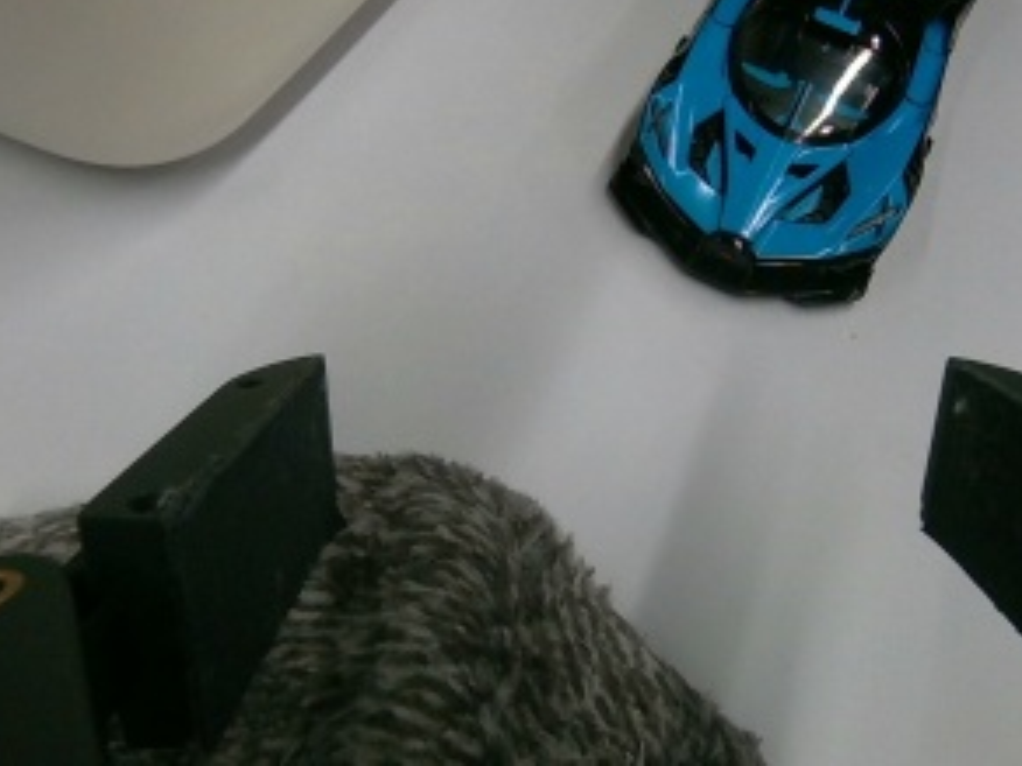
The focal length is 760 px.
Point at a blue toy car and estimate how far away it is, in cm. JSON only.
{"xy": [768, 176], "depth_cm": 17.5}
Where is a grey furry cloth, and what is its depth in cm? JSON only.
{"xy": [456, 655], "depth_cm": 8.8}
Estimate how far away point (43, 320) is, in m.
0.16
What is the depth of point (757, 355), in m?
0.18
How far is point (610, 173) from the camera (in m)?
0.20
